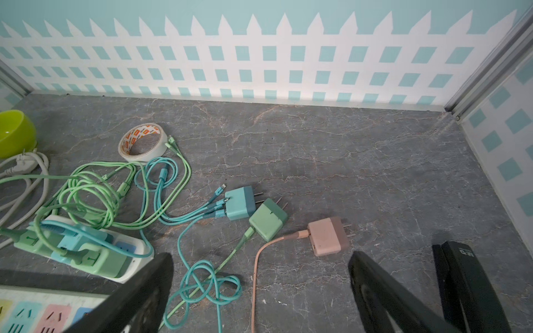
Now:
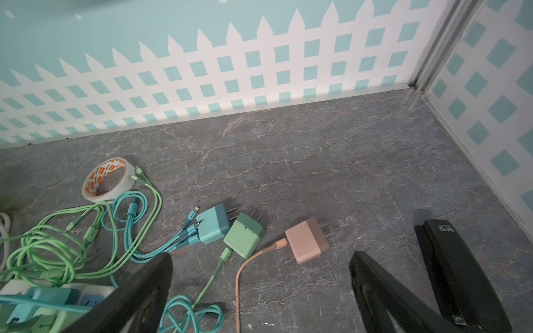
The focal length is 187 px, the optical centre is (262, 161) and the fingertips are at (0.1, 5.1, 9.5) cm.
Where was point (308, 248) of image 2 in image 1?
[329, 243]
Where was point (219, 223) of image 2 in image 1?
[246, 203]
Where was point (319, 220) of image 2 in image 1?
[342, 220]
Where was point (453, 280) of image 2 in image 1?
[466, 301]
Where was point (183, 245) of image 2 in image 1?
[208, 216]
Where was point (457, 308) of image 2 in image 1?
[464, 326]
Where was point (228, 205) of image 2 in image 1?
[254, 188]
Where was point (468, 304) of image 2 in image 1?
[478, 326]
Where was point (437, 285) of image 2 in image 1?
[447, 302]
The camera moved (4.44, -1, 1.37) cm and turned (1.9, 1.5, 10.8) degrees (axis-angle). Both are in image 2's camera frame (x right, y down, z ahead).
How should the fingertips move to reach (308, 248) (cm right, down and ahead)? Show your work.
Same point in image 1: (329, 243)
Lens distortion: small
Without the rotation = (329, 243) rotated by (-1.9, -1.5, -10.8) degrees = (339, 236)
Shift in x = 339 - 308 = 31 px
Pixels from centre = 339 - 262 = 77 px
Depth = (focal length · move right - pixels from centre · move ahead) / shift = (187 · 4.44 - 77 · 1.37) / 31 = (830.28 - 105.49) / 31 = 724.79 / 31 = 23.4 cm
Right of the camera ≈ 5.8 cm
Down from the camera ≈ 10.2 cm
Offset = (right, down, depth) - fingertips = (5.8, 10.2, 23.4) - (0.1, 5.1, 9.5) = (5.7, 5.1, 13.9) cm
Between the fingers? no
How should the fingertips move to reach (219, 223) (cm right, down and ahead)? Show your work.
Same point in image 1: (246, 203)
Lens distortion: small
Without the rotation = (246, 203) rotated by (-1.9, -1.5, -10.8) degrees = (250, 212)
Shift in x = 250 - 219 = 31 px
Pixels from centre = 250 - 262 = -12 px
Depth = (focal length · move right - pixels from centre · move ahead) / shift = (187 · 4.44 - (-12) · 1.37) / 31 = (830.28 - (-16.44)) / 31 = 846.72 / 31 = 27.3 cm
Right of the camera ≈ -6.3 cm
Down from the camera ≈ 8.5 cm
Offset = (right, down, depth) - fingertips = (-6.3, 8.5, 27.3) - (0.1, 5.1, 9.5) = (-6.4, 3.4, 17.8) cm
Between the fingers? no
